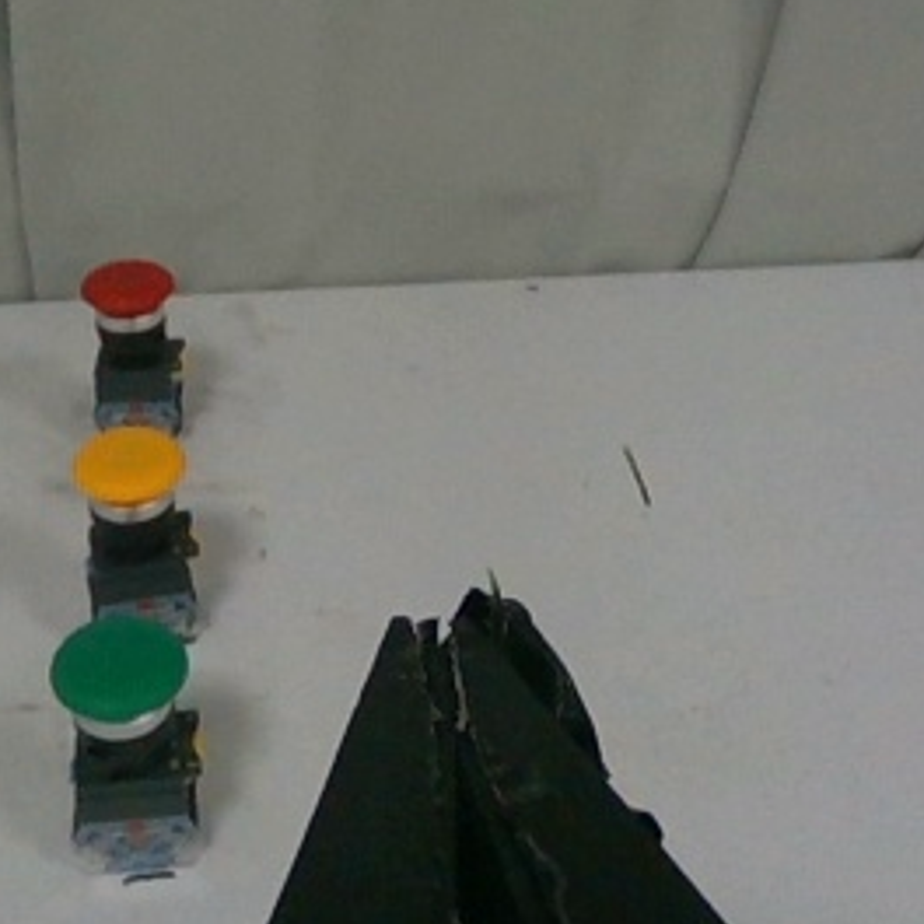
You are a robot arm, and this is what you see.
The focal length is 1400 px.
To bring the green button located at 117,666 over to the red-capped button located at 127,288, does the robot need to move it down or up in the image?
up

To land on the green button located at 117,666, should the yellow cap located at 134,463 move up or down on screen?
down

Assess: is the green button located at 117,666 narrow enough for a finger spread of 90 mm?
yes

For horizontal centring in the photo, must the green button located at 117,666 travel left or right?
right

